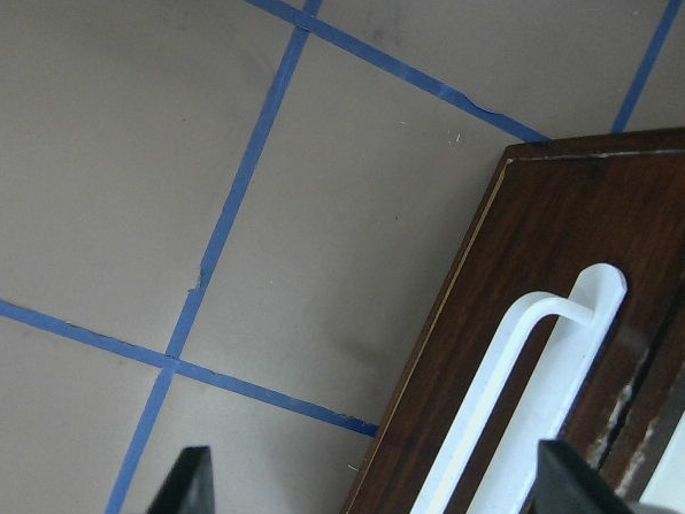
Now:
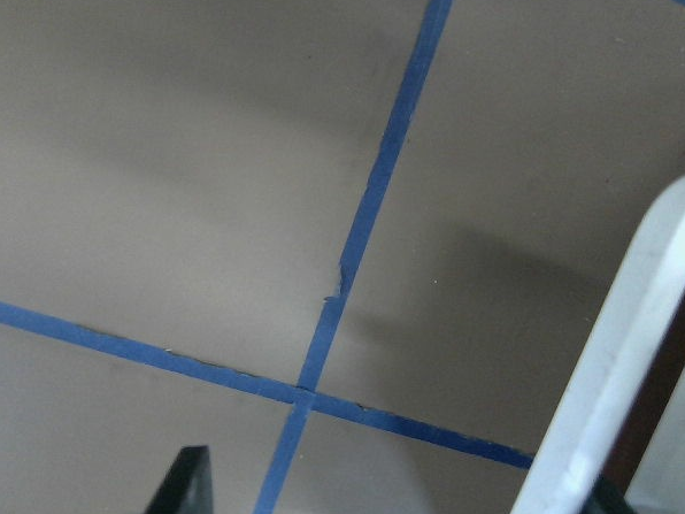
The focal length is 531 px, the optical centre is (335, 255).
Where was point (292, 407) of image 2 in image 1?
[161, 370]
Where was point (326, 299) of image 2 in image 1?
[189, 291]
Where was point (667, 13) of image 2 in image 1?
[436, 107]
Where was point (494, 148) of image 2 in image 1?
[314, 191]
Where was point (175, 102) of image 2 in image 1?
[83, 144]
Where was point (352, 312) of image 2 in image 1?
[208, 301]
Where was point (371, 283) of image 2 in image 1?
[223, 281]
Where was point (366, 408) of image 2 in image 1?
[217, 374]
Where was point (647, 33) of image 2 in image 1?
[423, 120]
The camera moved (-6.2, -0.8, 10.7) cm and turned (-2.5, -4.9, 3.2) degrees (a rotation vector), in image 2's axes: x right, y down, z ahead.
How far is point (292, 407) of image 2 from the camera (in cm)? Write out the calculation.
In image 1: (161, 370)
Lens distortion: small
Corrected for the turn = (161, 370) rotated by (2.5, 4.9, -3.2) degrees = (217, 352)
Parallax in x = 217 - 292 = -75 px
Pixels from centre = 217 - 335 = -118 px
Depth = (focal length * move right - pixels from centre * move ahead) / parallax = (531 * (-6.2) - (-118) * 10.7) / (-75) = (-3292.2 - (-1262.6)) / (-75) = -2029.6 / (-75) = 27.1 cm
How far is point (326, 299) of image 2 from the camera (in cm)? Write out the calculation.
In image 1: (189, 291)
Lens distortion: small
Corrected for the turn = (189, 291) rotated by (2.5, 4.9, -3.2) degrees = (239, 274)
Parallax in x = 239 - 326 = -87 px
Pixels from centre = 239 - 335 = -96 px
Depth = (focal length * move right - pixels from centre * move ahead) / parallax = (531 * (-6.2) - (-96) * 10.7) / (-87) = (-3292.2 - (-1027.2)) / (-87) = -2265 / (-87) = 26.0 cm
